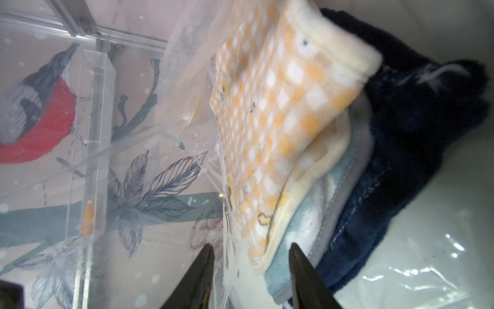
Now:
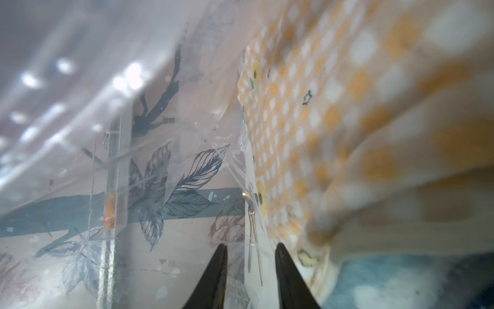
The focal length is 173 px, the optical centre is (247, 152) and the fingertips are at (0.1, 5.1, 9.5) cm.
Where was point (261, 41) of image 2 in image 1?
[227, 63]
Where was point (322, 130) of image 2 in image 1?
[259, 129]
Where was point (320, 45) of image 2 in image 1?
[259, 72]
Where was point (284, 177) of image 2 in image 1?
[241, 166]
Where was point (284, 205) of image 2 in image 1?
[241, 187]
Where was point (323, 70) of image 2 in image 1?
[259, 89]
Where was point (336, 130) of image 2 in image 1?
[265, 128]
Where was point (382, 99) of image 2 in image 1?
[280, 108]
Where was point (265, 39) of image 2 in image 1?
[229, 62]
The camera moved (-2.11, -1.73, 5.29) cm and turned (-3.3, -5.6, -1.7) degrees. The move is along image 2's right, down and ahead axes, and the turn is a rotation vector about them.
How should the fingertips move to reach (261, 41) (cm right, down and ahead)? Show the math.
Same point in image 1: (227, 63)
Lens distortion: small
With the camera's turn undone = (227, 63) rotated by (3.3, 5.6, 1.7) degrees = (246, 50)
Shift in x = 246 - 261 = -15 px
Pixels from centre = 246 - 247 = -1 px
Depth = (focal length * move right - pixels from centre * move ahead) / shift = (173 * (-2.11) - (-1) * 5.29) / (-15) = (-365.03 - (-5.29)) / (-15) = -359.74 / (-15) = 24.0 cm
Right of the camera: about 1.9 cm
Down from the camera: about -14.4 cm
From the fingertips = (right, down, depth) - fingertips = (1.9, -14.4, 24.0) - (0.1, 5.1, 9.5) = (1.8, -19.5, 14.5) cm
Between the fingers? no
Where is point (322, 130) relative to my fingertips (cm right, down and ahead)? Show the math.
Same point in image 1: (259, 129)
Lens distortion: small
With the camera's turn undone = (259, 129) rotated by (3.3, 5.6, 1.7) degrees = (277, 119)
Shift in x = 277 - 322 = -45 px
Pixels from centre = 277 - 247 = 30 px
Depth = (focal length * move right - pixels from centre * move ahead) / shift = (173 * (-2.11) - 30 * 5.29) / (-45) = (-365.03 - 158.7) / (-45) = -523.73 / (-45) = 11.6 cm
Right of the camera = (x - centre x) * depth / focal length = (322 - 247) * 11.6 / 173 = 5.0 cm
Down from the camera = (y - centre y) * depth / focal length = (130 - 152) * 11.6 / 173 = -1.5 cm
From the fingertips = (right, down, depth) - fingertips = (5.0, -1.5, 11.6) - (0.1, 5.1, 9.5) = (4.9, -6.6, 2.1) cm
Between the fingers? no
